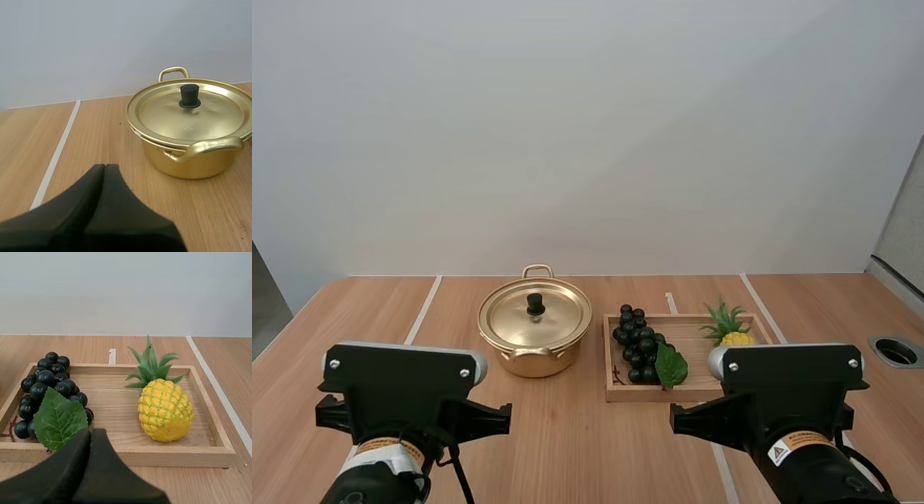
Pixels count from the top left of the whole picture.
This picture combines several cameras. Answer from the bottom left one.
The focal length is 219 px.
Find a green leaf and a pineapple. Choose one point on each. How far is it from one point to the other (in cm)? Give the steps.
Green leaf: at (60, 418), depth: about 21.9 cm
Pineapple: at (165, 410), depth: about 21.2 cm
Gap in the image plane: about 10.4 cm
Depth gap = 21.9 - 21.2 = 0.7 cm
Straight-line distance = sqrt(gap in the image plane^2 + depth gap^2) = sqrt(10.4^2 + 0.7^2) = 10.4 cm
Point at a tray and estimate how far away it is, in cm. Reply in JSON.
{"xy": [155, 457], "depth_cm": 22.1}
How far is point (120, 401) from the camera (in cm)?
29.9
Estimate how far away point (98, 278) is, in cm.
41.1
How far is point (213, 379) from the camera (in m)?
0.354
